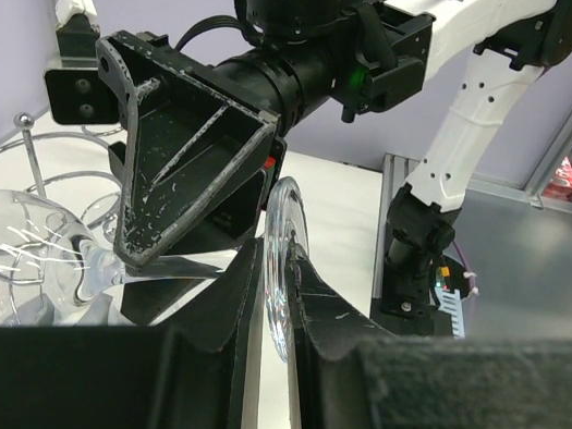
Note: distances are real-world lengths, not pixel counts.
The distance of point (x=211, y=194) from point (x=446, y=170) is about 0.428 m.
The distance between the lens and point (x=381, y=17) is 0.308 m.
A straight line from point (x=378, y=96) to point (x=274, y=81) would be 0.086 m long.
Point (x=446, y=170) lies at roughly 0.528 m from the camera.
